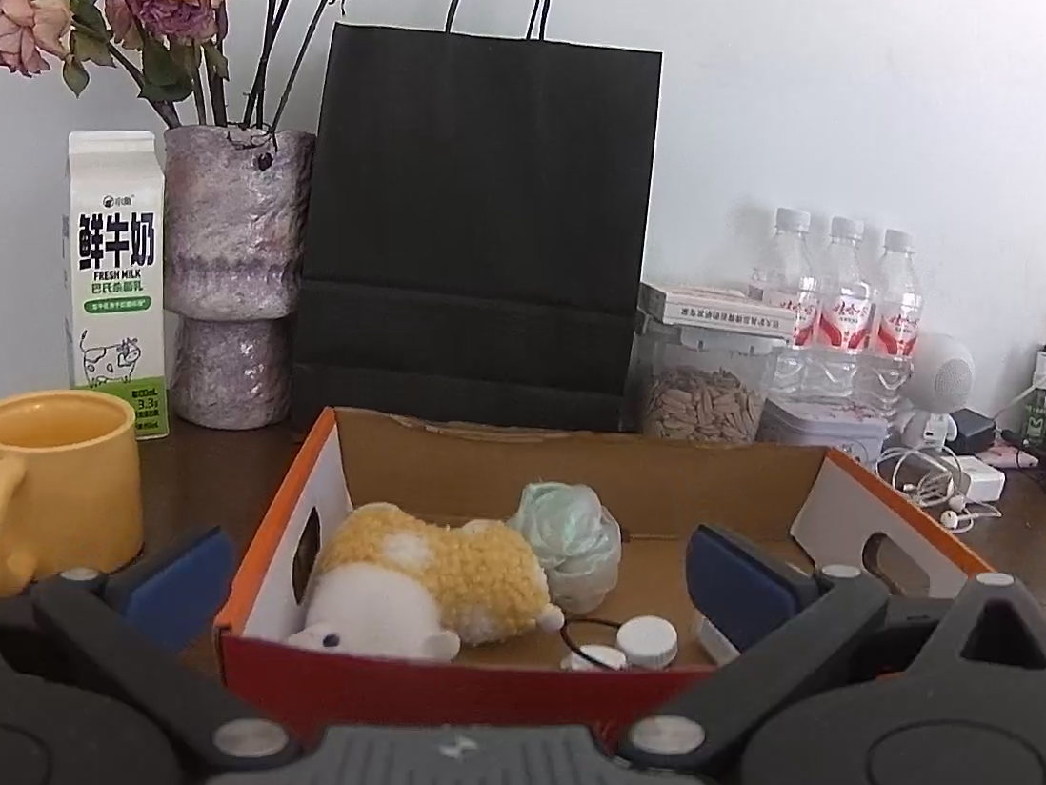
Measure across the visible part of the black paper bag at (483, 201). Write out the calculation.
Real size ≈ 24.9 cm
Edge pixels: (312, 182), (645, 219)
Apparent size = √((645 - 312)² + (219 - 182)²) = 335 px
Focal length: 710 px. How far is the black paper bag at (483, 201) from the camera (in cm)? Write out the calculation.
Distance from the camera = focal length · real size / apparent size = 710 · 24.9 / 335 = 52.8 cm
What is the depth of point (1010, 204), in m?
0.616
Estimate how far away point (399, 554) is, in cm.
29.1
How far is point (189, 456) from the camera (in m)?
0.496
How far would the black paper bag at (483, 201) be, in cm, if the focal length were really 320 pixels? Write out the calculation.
Distance from the camera = focal length · real size / apparent size = 320 · 24.9 / 335 = 23.8 cm
